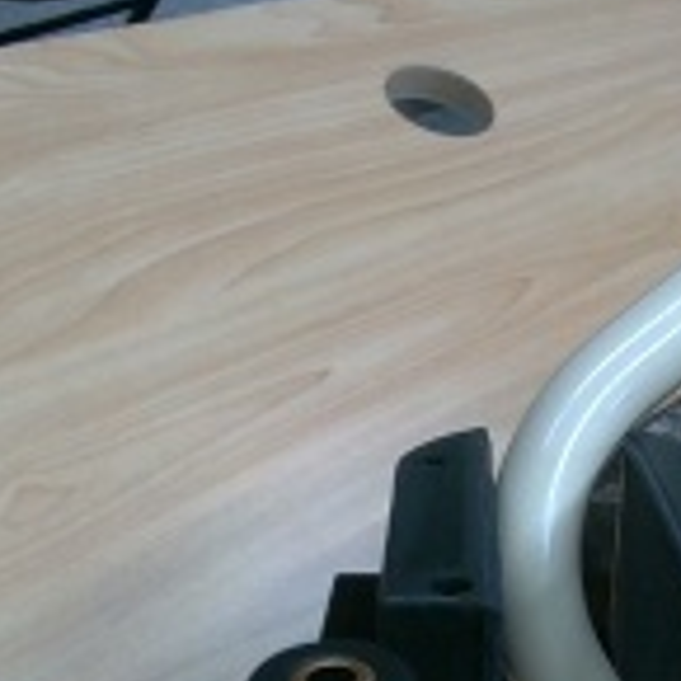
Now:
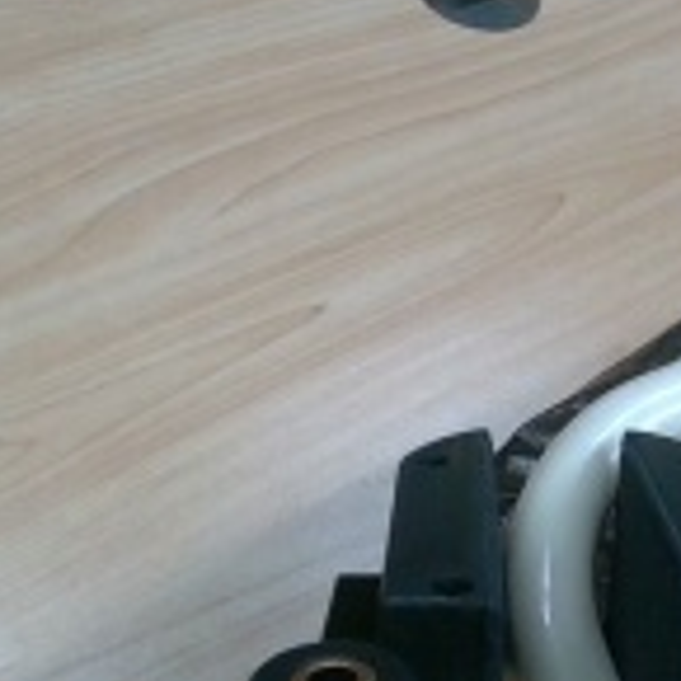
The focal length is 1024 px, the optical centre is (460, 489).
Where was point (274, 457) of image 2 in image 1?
[296, 504]
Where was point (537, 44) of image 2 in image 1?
[497, 148]
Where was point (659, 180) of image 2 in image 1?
[610, 268]
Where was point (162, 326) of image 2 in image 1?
[184, 386]
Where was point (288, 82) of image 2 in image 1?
[281, 174]
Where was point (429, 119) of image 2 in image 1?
[408, 210]
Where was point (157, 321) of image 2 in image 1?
[179, 382]
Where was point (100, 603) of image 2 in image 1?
[147, 635]
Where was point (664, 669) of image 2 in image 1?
on the gripper
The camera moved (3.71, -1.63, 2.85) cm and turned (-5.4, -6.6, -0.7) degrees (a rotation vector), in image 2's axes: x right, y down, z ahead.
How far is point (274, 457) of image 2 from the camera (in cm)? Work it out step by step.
In image 1: (296, 504)
Lens distortion: small
Without the rotation = (296, 504) rotated by (5.4, 6.6, 0.7) degrees = (415, 406)
Shift in x = 415 - 274 = 141 px
Pixels from centre = 415 - 460 = -45 px
Depth = (focal length * move right - pixels from centre * move ahead) / shift = (1024 * 3.71 - (-45) * 2.85) / 141 = (3799.04 - (-128.25)) / 141 = 3927.29 / 141 = 27.9 cm
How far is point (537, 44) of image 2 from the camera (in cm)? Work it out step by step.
In image 1: (497, 148)
Lens distortion: small
Without the rotation = (497, 148) rotated by (5.4, 6.6, 0.7) degrees = (625, 33)
Shift in x = 625 - 537 = 88 px
Pixels from centre = 625 - 460 = 165 px
Depth = (focal length * move right - pixels from centre * move ahead) / shift = (1024 * 3.71 - 165 * 2.85) / 88 = (3799.04 - 470.25) / 88 = 3328.79 / 88 = 37.8 cm
